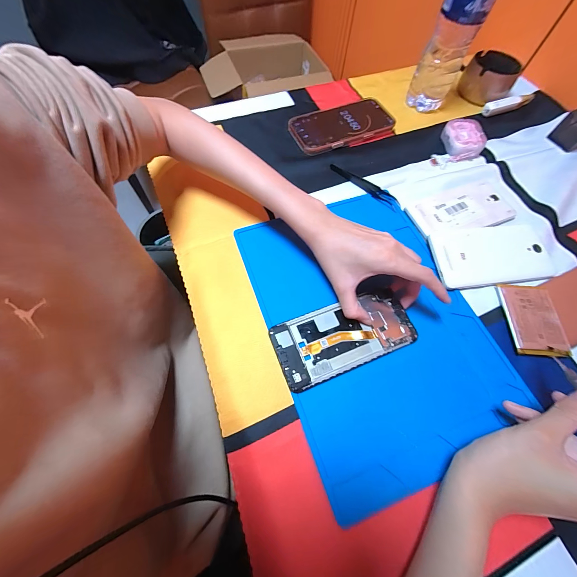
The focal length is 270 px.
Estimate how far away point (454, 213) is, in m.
0.36
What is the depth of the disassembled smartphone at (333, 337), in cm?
28.7
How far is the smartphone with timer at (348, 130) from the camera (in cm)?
43.9
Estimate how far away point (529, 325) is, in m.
0.30
